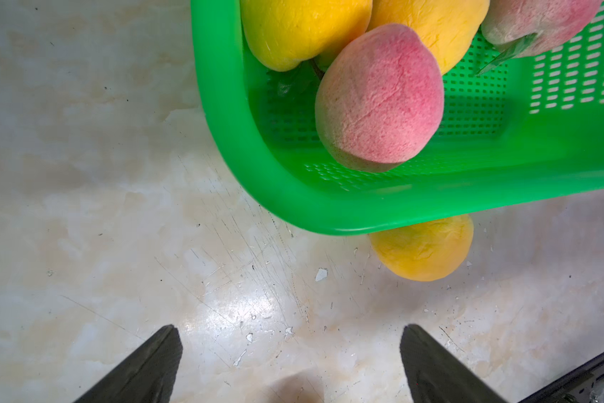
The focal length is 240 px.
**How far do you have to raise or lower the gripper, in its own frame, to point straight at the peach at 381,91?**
up 82 millimetres

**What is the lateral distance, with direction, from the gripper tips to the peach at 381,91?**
right 45 millimetres

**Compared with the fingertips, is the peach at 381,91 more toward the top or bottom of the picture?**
top

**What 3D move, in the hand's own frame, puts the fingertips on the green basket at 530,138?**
right 265 millimetres; up 33 millimetres; forward 199 millimetres

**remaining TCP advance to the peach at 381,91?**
63 millimetres

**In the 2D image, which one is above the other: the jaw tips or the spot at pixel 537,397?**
the jaw tips

